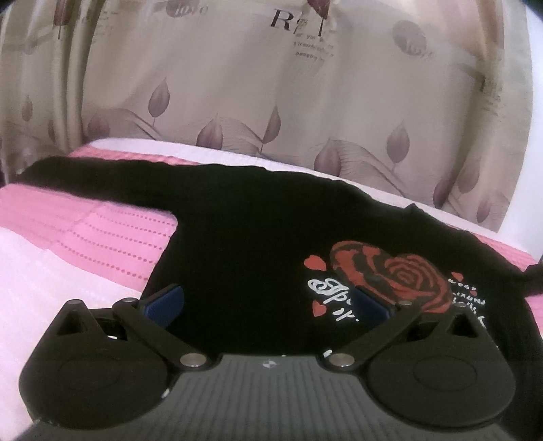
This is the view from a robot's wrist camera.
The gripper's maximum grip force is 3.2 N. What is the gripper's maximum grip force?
The gripper's maximum grip force is 3.2 N.
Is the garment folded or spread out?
Spread out
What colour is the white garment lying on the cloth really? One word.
Black
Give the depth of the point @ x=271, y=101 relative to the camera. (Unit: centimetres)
43.9
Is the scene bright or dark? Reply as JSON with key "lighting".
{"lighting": "bright"}
